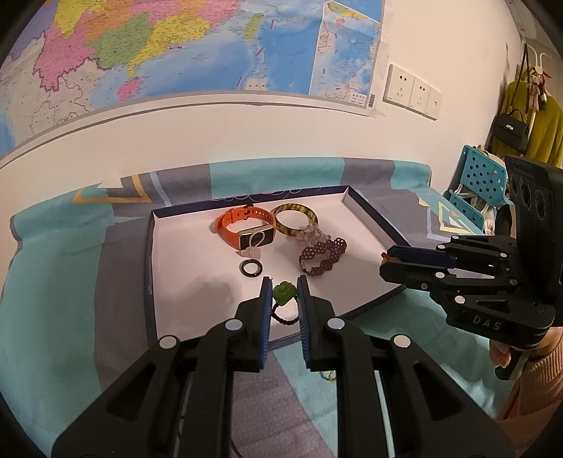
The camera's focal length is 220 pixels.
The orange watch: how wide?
approx. 7.2cm

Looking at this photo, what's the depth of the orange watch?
approx. 24.0cm

